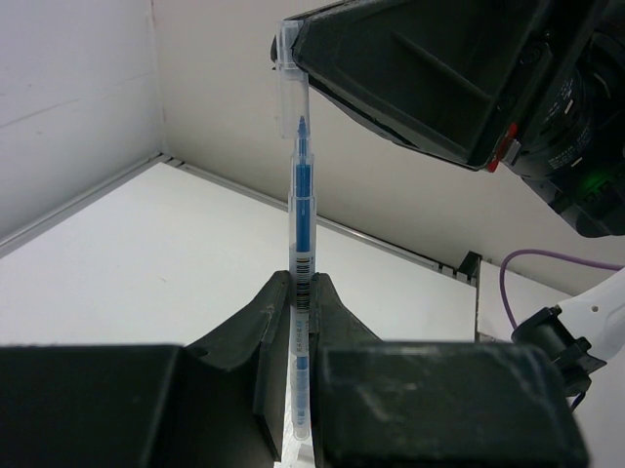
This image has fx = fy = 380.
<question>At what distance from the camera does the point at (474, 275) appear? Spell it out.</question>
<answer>seven hundred sixty-five millimetres</answer>
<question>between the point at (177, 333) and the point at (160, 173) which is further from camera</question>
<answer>the point at (160, 173)</answer>
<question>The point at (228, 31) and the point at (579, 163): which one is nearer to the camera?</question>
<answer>the point at (579, 163)</answer>
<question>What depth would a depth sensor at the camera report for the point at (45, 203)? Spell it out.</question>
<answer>six hundred seventy-two millimetres</answer>
